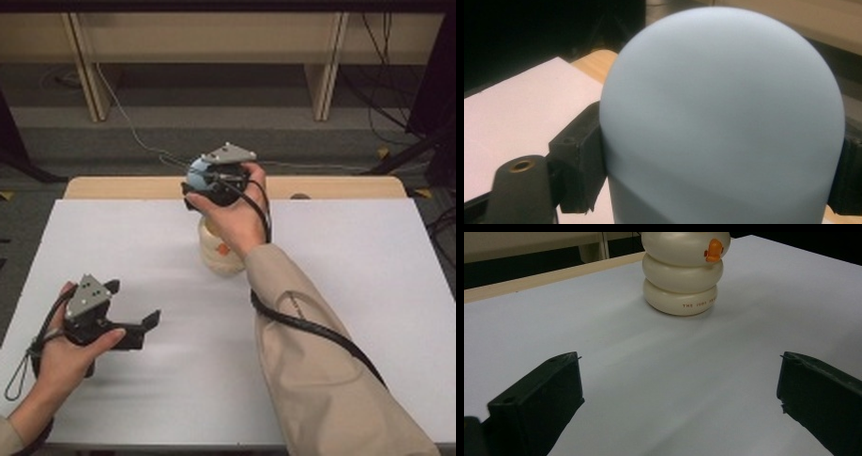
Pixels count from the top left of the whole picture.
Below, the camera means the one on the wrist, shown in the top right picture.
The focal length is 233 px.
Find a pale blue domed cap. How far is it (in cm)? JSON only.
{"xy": [721, 123], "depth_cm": 6.5}
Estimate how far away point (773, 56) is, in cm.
6.4
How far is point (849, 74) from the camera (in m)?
1.678
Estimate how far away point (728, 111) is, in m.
0.064
